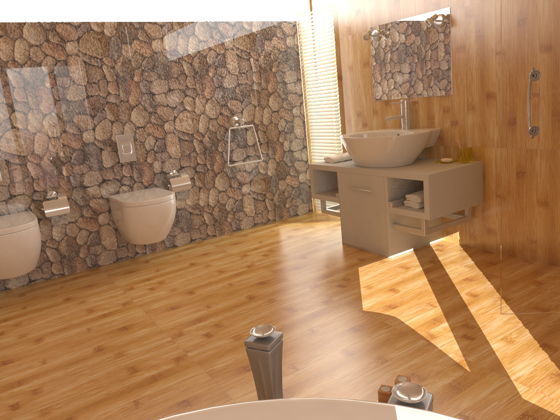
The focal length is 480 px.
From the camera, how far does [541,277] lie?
2126 mm

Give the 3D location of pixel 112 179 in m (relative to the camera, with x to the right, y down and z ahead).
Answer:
(-1.21, -0.22, 3.53)

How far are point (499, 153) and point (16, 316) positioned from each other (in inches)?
118

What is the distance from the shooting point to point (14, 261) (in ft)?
9.37

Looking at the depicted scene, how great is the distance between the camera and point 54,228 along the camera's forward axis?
3.36 metres

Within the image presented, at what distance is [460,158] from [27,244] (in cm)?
266

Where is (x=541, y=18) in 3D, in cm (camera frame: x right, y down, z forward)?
(102, -75, 189)

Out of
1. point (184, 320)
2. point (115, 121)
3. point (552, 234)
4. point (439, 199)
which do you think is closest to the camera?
point (552, 234)

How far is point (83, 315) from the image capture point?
2.72 metres

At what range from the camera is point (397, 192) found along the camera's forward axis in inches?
121

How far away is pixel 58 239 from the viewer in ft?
11.1

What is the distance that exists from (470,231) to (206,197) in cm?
201

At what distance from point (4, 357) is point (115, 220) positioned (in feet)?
4.47

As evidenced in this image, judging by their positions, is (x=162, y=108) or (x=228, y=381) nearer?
(x=228, y=381)

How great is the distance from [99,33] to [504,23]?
2.61 metres

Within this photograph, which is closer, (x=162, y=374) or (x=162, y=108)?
(x=162, y=374)

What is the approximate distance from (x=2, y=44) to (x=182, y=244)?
184 cm

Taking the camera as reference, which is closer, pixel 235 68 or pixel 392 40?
pixel 392 40

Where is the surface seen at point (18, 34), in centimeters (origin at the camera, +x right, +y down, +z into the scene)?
(-166, -112, 309)

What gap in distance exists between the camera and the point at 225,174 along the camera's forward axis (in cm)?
401

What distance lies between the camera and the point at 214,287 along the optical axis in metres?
2.94

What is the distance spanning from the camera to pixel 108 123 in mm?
3456

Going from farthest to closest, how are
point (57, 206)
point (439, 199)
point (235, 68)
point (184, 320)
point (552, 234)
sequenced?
point (235, 68) > point (57, 206) > point (439, 199) > point (184, 320) > point (552, 234)
